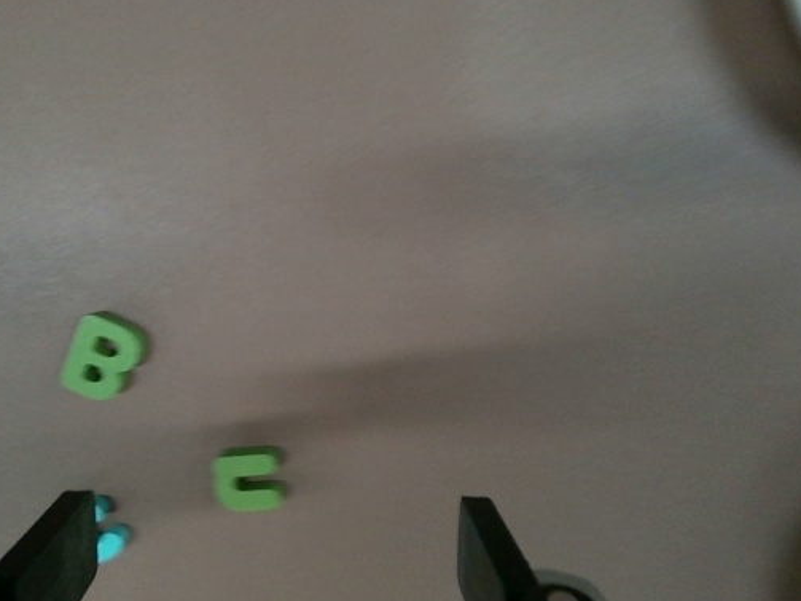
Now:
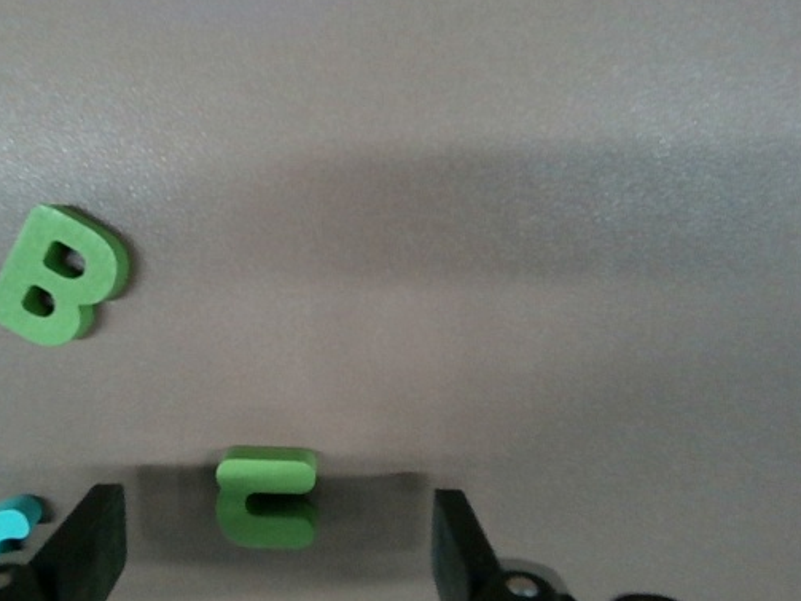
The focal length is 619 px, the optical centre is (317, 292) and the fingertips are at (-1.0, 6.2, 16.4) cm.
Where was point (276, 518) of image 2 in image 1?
[254, 491]
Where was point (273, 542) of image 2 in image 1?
[253, 506]
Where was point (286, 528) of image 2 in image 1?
[261, 497]
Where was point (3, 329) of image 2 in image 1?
[71, 392]
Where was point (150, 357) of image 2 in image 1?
[167, 399]
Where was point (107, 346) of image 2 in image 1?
[138, 395]
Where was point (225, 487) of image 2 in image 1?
[217, 474]
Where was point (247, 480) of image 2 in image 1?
[231, 469]
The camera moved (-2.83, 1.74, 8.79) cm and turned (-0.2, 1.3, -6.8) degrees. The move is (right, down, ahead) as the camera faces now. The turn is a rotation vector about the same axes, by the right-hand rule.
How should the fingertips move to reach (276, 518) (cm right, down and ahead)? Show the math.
Match in image 1: (254, 491)
Lens distortion: small
Corrected for the turn = (254, 491) rotated by (0.2, -1.3, 6.8) degrees = (217, 480)
Shift in x = 217 - 276 = -59 px
Pixels from centre = 217 - 317 = -100 px
Depth = (focal length * move right - pixels from centre * move ahead) / shift = (619 * (-2.83) - (-100) * 8.79) / (-59) = (-1751.77 - (-879)) / (-59) = -872.77 / (-59) = 14.8 cm
Right of the camera = (x - centre x) * depth / focal length = (276 - 317) * 14.8 / 619 = -1.0 cm
Down from the camera = (y - centre y) * depth / focal length = (518 - 292) * 14.8 / 619 = 5.4 cm
Offset = (right, down, depth) - fingertips = (-1.0, 5.4, 14.8) - (-1.0, 6.2, 16.4) = (0.0, -0.8, -1.6) cm
Between the fingers? yes
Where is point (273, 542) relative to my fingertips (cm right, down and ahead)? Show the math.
Match in image 1: (253, 506)
Lens distortion: small
Corrected for the turn = (253, 506) rotated by (0.2, -1.3, 6.8) degrees = (214, 494)
Shift in x = 214 - 273 = -59 px
Pixels from centre = 214 - 317 = -103 px
Depth = (focal length * move right - pixels from centre * move ahead) / shift = (619 * (-2.83) - (-103) * 8.79) / (-59) = (-1751.77 - (-905.37)) / (-59) = -846.4 / (-59) = 14.3 cm
Right of the camera = (x - centre x) * depth / focal length = (273 - 317) * 14.3 / 619 = -1.0 cm
Down from the camera = (y - centre y) * depth / focal length = (542 - 292) * 14.3 / 619 = 5.8 cm
Offset = (right, down, depth) - fingertips = (-1.0, 5.8, 14.3) - (-1.0, 6.2, 16.4) = (0.0, -0.4, -2.1) cm
Between the fingers? yes
